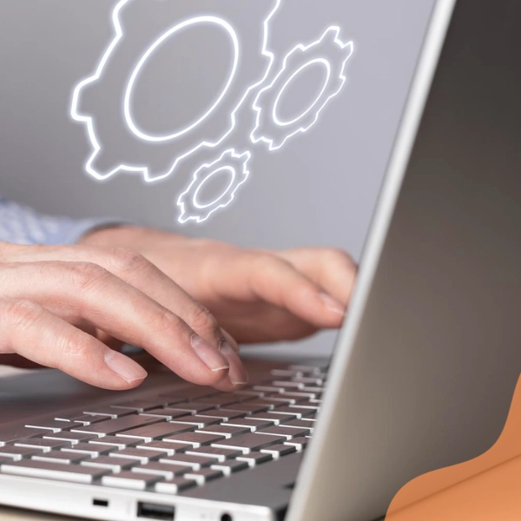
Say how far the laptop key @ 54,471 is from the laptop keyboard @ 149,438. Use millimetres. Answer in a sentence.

The laptop key @ 54,471 and the laptop keyboard @ 149,438 are 58mm apart.

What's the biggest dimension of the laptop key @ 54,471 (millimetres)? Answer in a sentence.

The physical length of the laptop key @ 54,471 comes to roughly 36mm.

